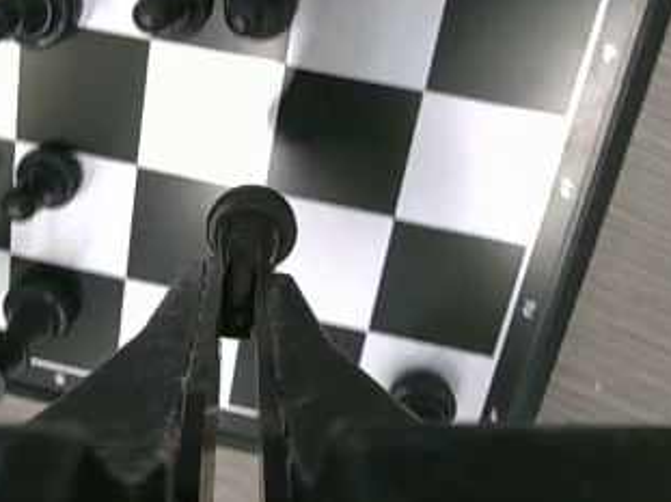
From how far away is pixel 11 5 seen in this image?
6.55 inches

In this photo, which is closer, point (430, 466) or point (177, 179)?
point (430, 466)

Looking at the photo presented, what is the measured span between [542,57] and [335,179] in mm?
53

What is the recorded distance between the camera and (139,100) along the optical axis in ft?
0.635

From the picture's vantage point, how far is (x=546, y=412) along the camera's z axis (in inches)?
9.46

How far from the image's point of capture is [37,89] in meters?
0.194

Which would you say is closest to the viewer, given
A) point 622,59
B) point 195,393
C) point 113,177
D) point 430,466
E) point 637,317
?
point 430,466

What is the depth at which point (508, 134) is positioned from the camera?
0.627 feet

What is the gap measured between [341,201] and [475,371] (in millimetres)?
56

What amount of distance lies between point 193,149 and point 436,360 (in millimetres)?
80

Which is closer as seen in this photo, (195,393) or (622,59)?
(195,393)

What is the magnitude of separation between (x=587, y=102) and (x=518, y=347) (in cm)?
6.3

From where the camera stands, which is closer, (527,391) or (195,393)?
(195,393)

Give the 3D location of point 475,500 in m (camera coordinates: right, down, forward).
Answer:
(0.005, 0.010, 0.034)

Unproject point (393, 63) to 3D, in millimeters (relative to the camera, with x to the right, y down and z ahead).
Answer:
(13, -41, 186)

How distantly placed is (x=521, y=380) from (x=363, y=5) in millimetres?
101

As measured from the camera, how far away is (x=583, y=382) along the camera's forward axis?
23.5 centimetres

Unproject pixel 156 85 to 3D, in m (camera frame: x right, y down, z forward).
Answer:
(-0.042, -0.039, 0.192)

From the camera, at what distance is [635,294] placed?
0.223m

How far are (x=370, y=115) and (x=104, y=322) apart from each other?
3.53 inches

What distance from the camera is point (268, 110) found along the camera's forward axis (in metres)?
0.192

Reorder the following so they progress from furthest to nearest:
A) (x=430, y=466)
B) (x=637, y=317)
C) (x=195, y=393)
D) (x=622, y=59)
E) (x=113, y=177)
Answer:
(x=637, y=317) > (x=113, y=177) > (x=622, y=59) > (x=195, y=393) > (x=430, y=466)

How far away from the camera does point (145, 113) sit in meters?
0.195
